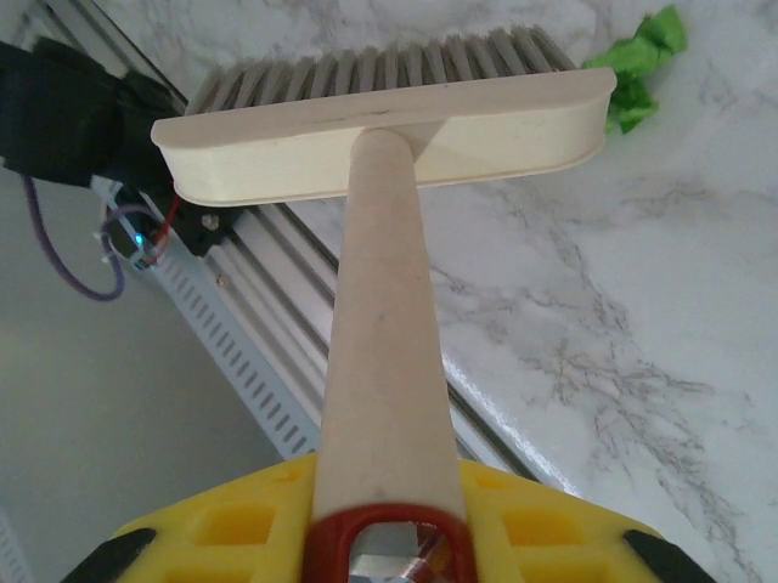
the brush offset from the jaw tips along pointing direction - 8.6 cm.
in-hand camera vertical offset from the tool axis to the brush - Up 5.7 cm.
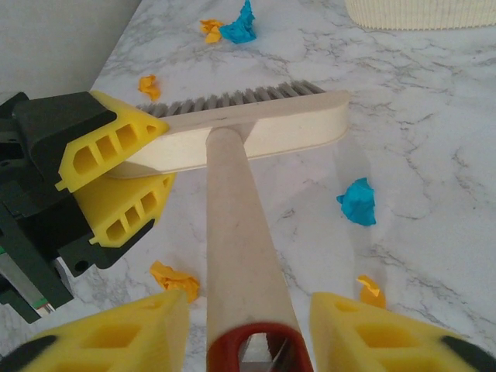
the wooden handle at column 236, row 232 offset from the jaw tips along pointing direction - 0.9 cm.
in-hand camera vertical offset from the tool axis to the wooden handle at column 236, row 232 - Up 2.1 cm.
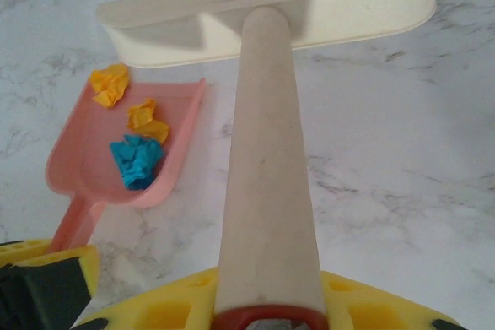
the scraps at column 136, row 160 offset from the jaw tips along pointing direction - 17.7 cm.
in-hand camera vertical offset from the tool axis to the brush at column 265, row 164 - Up 3.3 cm.
